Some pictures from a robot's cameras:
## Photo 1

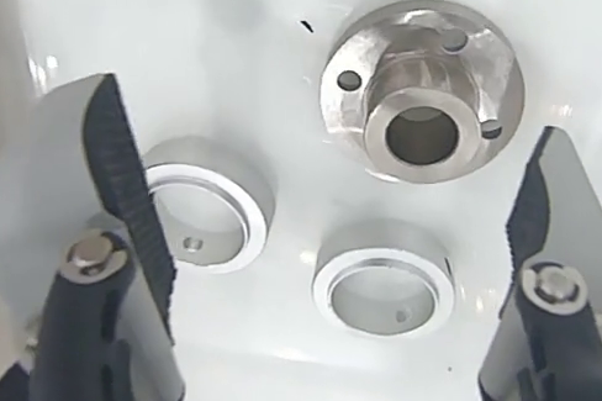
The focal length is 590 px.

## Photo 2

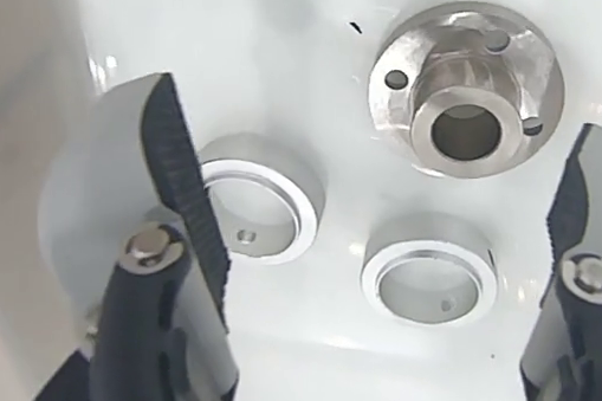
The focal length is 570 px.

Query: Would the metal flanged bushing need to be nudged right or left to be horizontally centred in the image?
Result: left
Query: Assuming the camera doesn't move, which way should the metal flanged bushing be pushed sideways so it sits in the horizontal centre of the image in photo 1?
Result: left
